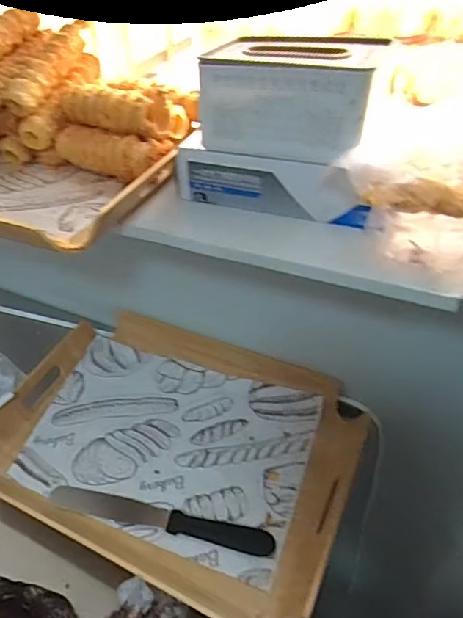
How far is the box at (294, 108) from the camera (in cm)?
46.9
